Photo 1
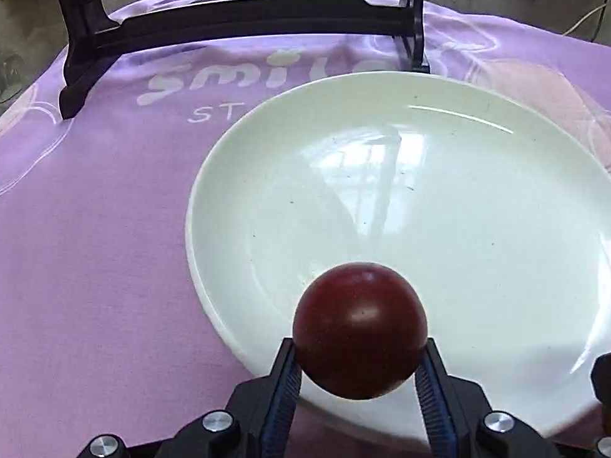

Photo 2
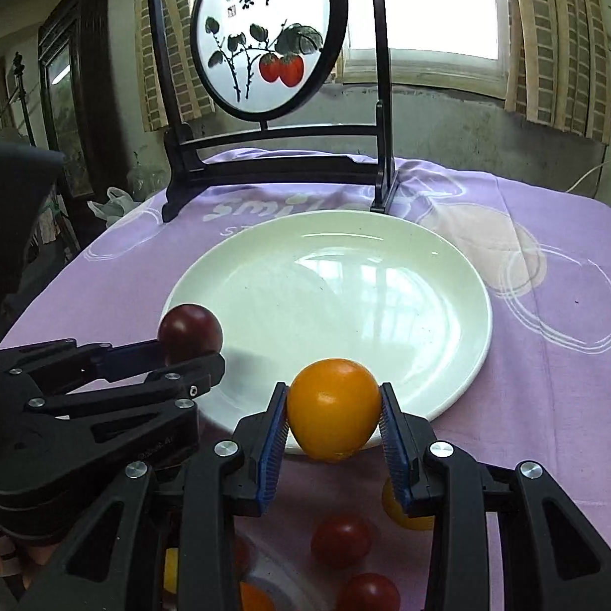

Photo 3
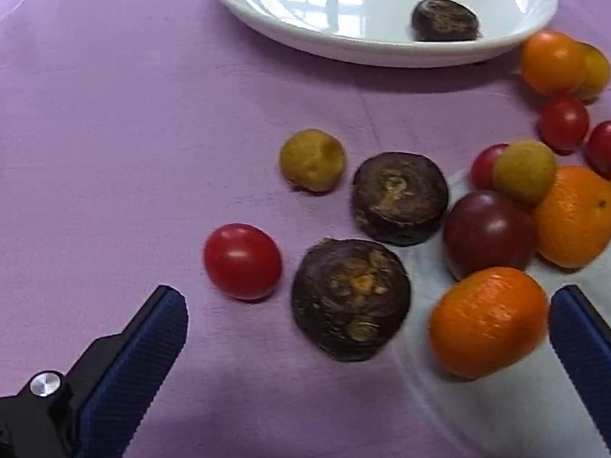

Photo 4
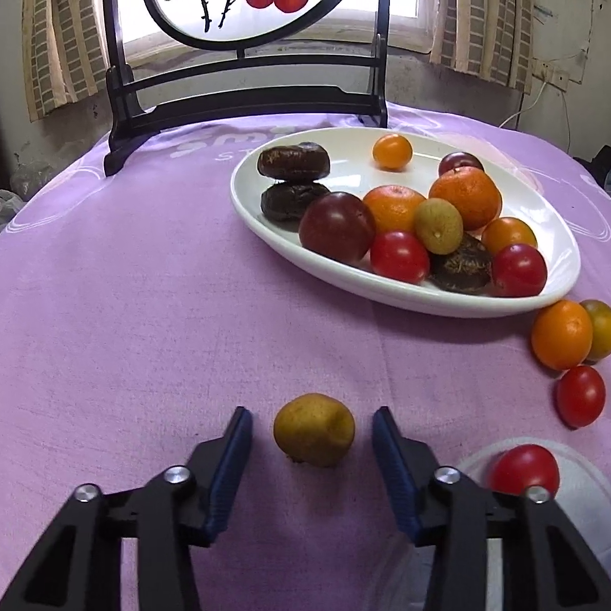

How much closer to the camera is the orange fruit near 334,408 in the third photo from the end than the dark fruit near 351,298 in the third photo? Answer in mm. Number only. 45
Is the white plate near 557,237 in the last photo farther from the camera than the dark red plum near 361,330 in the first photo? Yes
